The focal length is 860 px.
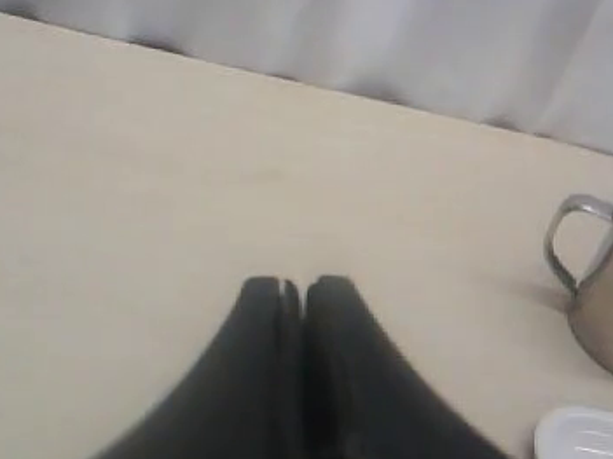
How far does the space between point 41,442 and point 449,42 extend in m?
0.38

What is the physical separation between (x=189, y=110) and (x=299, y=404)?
18.84 inches

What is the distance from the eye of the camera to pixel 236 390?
86 mm

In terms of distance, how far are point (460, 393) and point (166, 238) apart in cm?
17.3

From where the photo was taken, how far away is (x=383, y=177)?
56.0 centimetres

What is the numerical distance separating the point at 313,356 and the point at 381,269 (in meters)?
0.39

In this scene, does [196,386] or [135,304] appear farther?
[135,304]

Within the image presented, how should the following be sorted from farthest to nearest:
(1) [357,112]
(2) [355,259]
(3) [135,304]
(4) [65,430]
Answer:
1. (1) [357,112]
2. (2) [355,259]
3. (3) [135,304]
4. (4) [65,430]

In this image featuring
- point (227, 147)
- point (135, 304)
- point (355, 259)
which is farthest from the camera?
point (227, 147)

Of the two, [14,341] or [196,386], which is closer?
[196,386]

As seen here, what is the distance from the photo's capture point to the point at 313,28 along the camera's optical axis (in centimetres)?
59.3

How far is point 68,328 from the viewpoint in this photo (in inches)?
16.03

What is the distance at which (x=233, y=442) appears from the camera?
76 millimetres

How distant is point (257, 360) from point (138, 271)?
363 mm

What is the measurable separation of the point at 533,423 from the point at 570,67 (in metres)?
0.28

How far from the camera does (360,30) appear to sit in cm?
59.1

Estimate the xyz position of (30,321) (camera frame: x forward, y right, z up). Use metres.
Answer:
(0.406, -0.128, -0.042)

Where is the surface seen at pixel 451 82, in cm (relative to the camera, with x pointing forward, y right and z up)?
(61.5, 10.5, 10.6)

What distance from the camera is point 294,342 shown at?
100 mm

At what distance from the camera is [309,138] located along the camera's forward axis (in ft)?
1.89

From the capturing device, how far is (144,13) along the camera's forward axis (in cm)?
59.6

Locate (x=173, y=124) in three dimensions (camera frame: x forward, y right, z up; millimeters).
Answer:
(552, -86, 68)

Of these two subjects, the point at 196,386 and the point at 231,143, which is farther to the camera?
the point at 231,143
